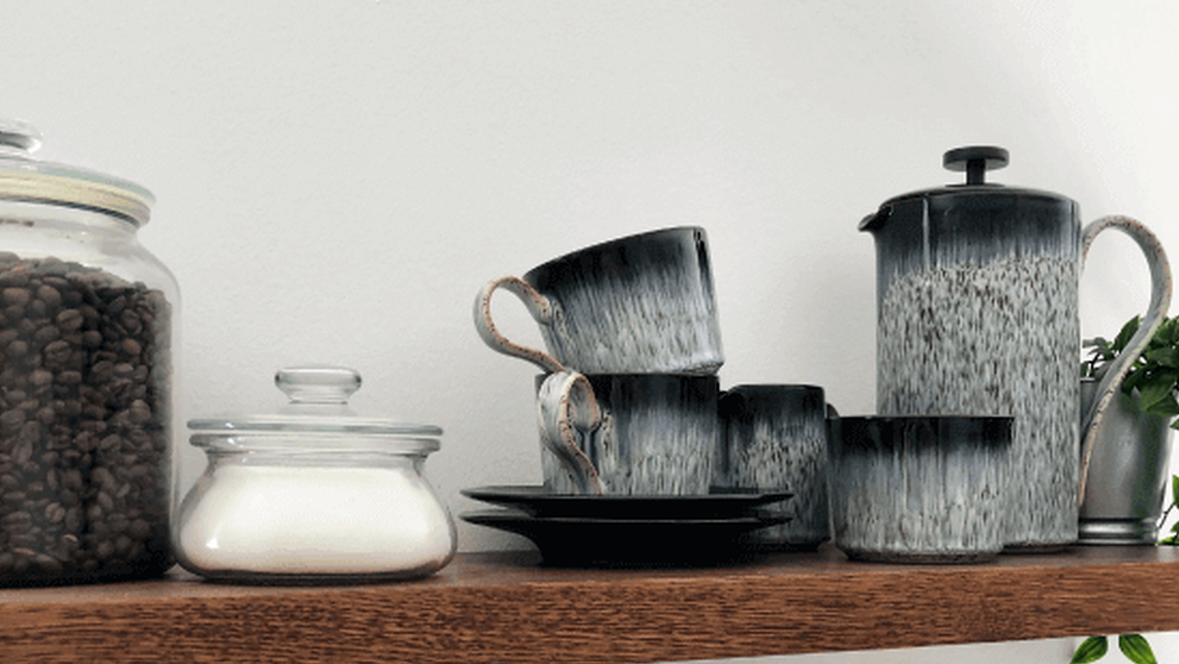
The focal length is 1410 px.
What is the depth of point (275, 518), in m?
0.63
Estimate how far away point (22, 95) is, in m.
0.76
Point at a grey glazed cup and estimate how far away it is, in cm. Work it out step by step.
Position in the image: (617, 308)
Edges: (473, 321), (714, 299)
Size in pixels = √((714 - 473)² + (321 - 299)²) = 242 px
Actual size ≈ 12.9 cm
Distance = focal length × actual size / size in pixels = 1410 × 12.9 / 242 = 75.2 cm
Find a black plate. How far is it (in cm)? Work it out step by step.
Position in the image: (632, 506)
Edges: (460, 493), (787, 497)
Size in pixels = √((787 - 460)² + (497 - 493)²) = 327 px
Actual size ≈ 16.2 cm
Distance = focal length × actual size / size in pixels = 1410 × 16.2 / 327 = 69.9 cm
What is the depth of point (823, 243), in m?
0.95
